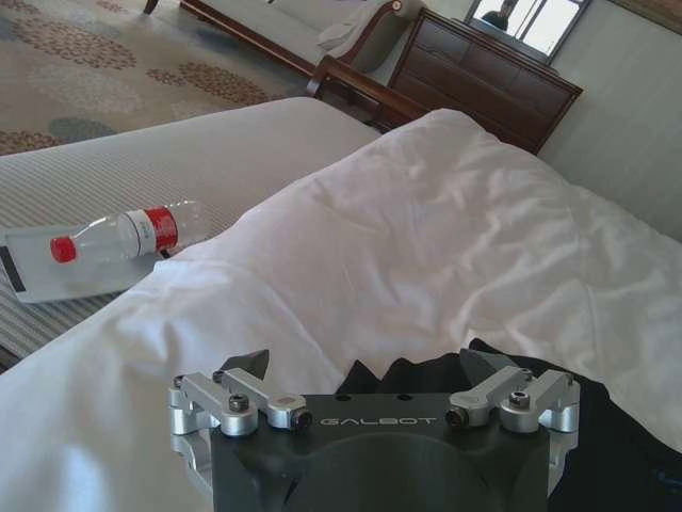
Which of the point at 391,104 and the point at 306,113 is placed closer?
the point at 306,113

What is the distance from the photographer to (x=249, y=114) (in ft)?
3.933

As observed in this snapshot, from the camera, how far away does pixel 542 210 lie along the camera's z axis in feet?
3.151

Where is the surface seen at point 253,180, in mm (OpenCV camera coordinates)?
(-192, -176, 909)

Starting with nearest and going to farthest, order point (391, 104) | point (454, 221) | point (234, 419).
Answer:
point (234, 419) → point (454, 221) → point (391, 104)

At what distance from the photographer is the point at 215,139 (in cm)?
98.9

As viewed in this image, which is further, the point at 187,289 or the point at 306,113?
the point at 306,113

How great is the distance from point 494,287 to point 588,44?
10.105 ft

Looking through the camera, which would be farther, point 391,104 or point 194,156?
point 391,104

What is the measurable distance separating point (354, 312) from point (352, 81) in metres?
1.392

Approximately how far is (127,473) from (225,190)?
2.235 feet

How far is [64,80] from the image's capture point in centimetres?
188.6

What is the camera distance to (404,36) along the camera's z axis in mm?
2973

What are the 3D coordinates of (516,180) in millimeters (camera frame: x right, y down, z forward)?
(453, -212, 1091)

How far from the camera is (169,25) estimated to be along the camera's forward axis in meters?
3.148

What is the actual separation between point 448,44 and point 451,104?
0.371m

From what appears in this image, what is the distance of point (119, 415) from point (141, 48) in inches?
115.21

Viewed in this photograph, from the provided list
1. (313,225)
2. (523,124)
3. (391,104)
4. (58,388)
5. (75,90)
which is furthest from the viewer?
(523,124)

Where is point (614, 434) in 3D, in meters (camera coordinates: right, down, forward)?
(0.268, 0.169, 0.410)

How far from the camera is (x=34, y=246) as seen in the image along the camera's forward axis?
52.6cm

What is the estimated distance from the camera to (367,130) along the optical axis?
1.573 metres

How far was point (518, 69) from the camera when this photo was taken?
264.3cm

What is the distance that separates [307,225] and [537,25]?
320.6 centimetres
